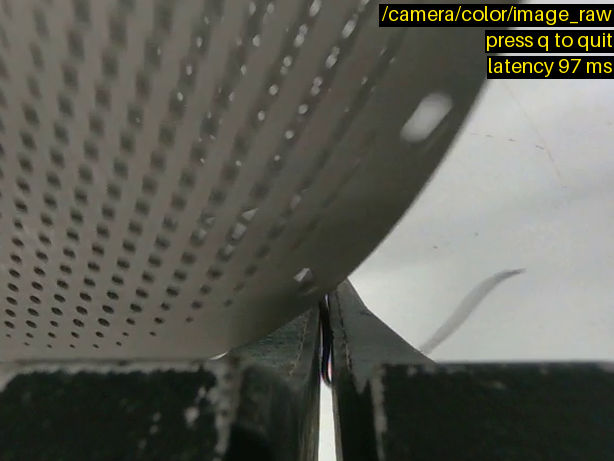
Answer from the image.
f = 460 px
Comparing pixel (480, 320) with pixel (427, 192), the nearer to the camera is pixel (480, 320).
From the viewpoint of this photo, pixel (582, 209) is 29 centimetres away.
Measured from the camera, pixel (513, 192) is 31 centimetres away.
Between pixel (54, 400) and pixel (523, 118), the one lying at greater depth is pixel (523, 118).
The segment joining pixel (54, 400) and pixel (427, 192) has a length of 31 centimetres.
